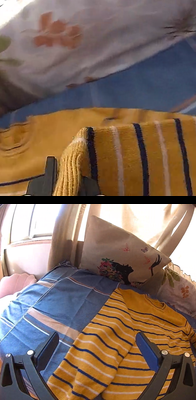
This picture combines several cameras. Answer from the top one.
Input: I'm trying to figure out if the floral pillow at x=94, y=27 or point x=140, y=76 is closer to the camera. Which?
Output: the floral pillow at x=94, y=27
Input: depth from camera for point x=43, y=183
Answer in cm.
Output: 8.5 cm
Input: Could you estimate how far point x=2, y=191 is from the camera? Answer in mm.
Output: 277 mm
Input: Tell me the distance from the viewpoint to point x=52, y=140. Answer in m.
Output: 0.318 m
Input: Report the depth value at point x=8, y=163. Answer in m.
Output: 0.318 m
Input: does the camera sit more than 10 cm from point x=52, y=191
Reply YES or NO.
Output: NO
